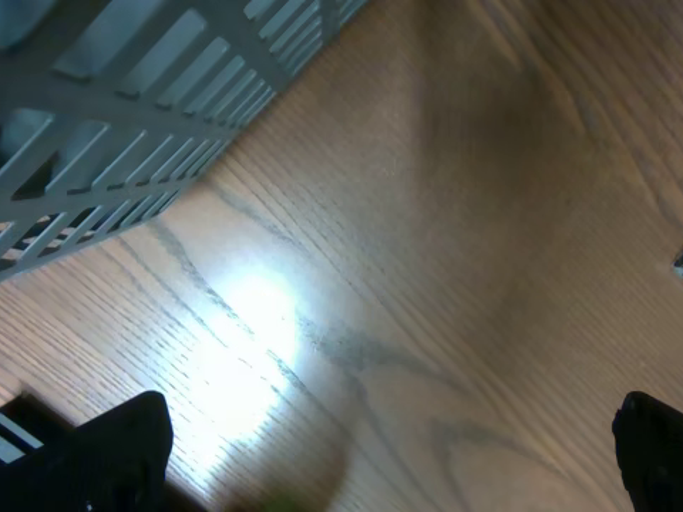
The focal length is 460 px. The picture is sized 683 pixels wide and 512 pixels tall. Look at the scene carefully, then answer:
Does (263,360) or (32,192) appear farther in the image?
(263,360)

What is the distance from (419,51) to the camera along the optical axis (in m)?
0.29

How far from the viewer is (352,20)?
28.7cm

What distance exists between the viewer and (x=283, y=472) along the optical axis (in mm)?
337

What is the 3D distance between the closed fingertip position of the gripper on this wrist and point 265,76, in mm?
171

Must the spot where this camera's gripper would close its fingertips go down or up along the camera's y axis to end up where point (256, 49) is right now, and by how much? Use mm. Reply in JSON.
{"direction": "up", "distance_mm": 111}

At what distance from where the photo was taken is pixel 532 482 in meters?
0.33

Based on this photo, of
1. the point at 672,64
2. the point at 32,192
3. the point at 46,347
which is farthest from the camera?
the point at 46,347

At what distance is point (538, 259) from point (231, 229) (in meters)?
0.21

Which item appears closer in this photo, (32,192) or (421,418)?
(32,192)

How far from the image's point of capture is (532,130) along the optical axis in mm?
290

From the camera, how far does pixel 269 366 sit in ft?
1.07

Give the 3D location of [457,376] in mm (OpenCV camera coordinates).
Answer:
(82, 85, 319)

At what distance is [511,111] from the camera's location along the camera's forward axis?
0.949 ft

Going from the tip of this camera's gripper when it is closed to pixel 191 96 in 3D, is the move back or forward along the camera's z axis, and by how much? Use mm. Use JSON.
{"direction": "forward", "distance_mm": 72}

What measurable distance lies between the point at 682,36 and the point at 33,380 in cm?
49.0

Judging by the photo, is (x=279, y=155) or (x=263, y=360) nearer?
(x=279, y=155)

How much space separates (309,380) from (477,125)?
206 mm

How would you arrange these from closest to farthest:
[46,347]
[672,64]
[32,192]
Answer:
[32,192], [672,64], [46,347]

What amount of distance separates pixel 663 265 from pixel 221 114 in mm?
297

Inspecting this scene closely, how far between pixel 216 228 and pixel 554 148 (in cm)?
22.8

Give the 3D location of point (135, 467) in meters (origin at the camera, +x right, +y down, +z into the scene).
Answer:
(-0.037, 0.039, 0.088)

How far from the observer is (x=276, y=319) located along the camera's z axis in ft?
1.05

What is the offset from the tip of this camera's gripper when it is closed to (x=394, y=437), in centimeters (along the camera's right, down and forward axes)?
(3.0, 9.6, 23.4)

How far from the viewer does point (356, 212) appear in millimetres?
306

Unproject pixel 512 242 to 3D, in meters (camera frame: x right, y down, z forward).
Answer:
(0.116, -0.009, 0.302)

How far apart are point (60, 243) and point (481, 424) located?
0.913 ft
